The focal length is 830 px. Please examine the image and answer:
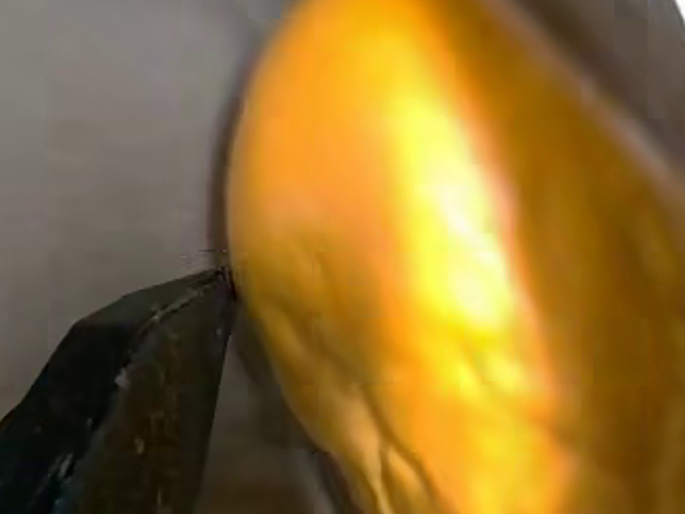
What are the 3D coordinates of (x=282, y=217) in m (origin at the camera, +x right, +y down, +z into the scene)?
(-0.006, -0.004, 0.087)

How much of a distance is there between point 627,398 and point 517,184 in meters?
0.023

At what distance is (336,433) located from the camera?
8.8 centimetres

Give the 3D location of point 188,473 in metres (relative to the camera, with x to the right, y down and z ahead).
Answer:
(-0.015, 0.021, 0.085)

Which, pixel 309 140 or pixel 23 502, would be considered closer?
pixel 23 502

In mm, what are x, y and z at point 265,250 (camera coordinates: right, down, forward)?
(-8, -1, 88)

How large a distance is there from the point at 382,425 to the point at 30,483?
32mm

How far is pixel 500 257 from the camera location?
7.4 centimetres

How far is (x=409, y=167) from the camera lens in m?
0.080

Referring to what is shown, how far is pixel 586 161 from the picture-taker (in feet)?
0.258

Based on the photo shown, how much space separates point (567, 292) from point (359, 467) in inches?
1.16

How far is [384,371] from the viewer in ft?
0.263

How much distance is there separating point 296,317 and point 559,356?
28 mm

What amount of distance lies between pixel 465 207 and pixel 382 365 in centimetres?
1.7

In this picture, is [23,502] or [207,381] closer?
[23,502]

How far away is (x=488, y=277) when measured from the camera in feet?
0.242

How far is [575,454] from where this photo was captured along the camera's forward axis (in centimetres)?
7.5

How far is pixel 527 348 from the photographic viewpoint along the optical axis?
7.3 centimetres

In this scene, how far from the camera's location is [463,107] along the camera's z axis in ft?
0.261
